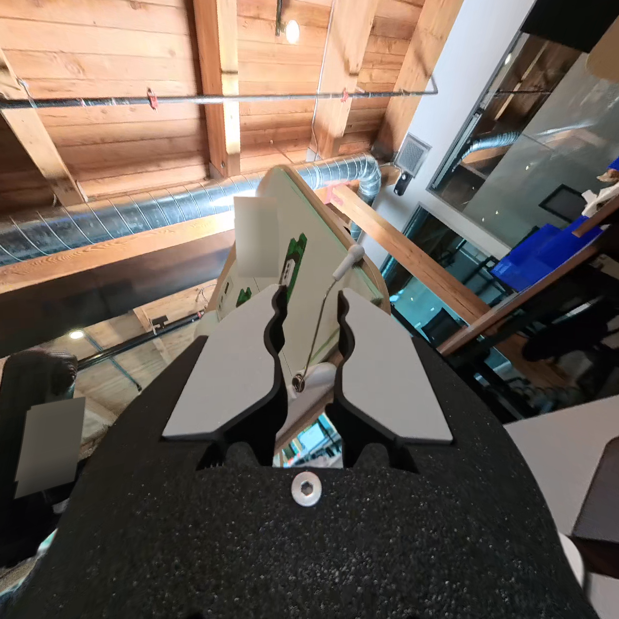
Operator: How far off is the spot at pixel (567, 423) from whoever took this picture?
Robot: 25.4 cm
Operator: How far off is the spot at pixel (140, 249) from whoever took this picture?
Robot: 219.6 cm
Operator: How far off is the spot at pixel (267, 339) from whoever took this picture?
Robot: 9.1 cm
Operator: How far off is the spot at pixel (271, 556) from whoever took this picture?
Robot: 4.1 cm
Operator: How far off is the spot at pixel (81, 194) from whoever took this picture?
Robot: 192.5 cm
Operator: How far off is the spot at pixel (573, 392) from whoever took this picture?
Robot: 174.1 cm
